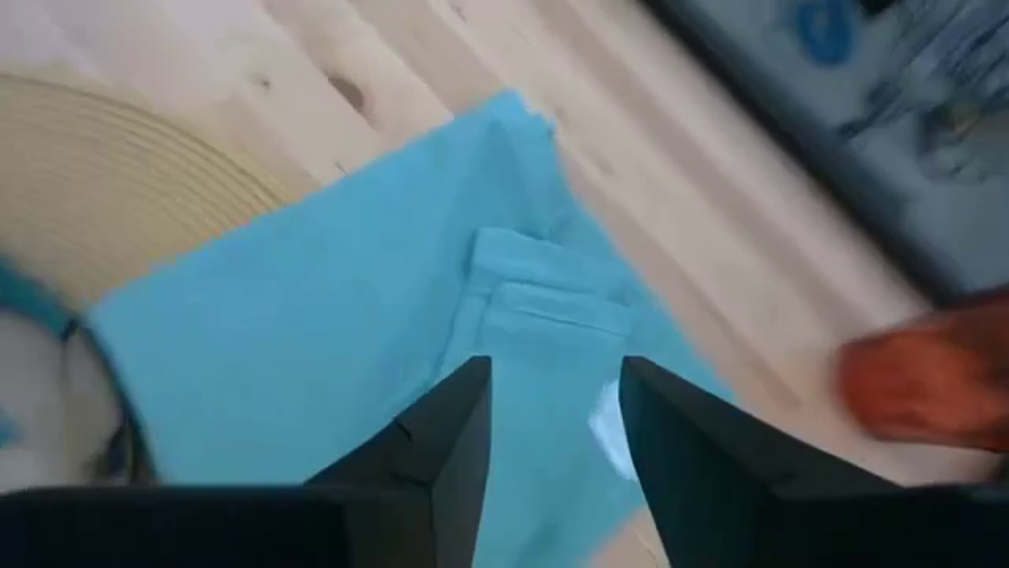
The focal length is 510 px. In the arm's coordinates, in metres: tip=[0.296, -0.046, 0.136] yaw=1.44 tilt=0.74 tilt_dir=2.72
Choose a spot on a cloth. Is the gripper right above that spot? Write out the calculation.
Cloth: pixel (281, 338)
Spot straight below the gripper: (453, 428)
Offset right in the image ≈ -0.078 m
Offset up in the image ≈ 0.034 m
Image right, in the arm's axes = (cos(yaw), sin(yaw)) = (cos(1.44), sin(1.44)) = (0.130, 0.991)
Image up, in the arm's axes = (-sin(yaw), cos(yaw)) = (-0.991, 0.130)
Move = offset right × image right + offset up × image up = -0.078 × (0.130, 0.991) + 0.034 × (-0.991, 0.130) = (-0.044, -0.073) m
Goal = tip + move = (0.296, -0.046) + (-0.044, -0.073) = (0.252, -0.119) m
Distance to move = √((-0.044)² + (-0.073)²) = 0.085 m
Lined up (within 0.02 m)? 0.085 ≥ 0.02, so no
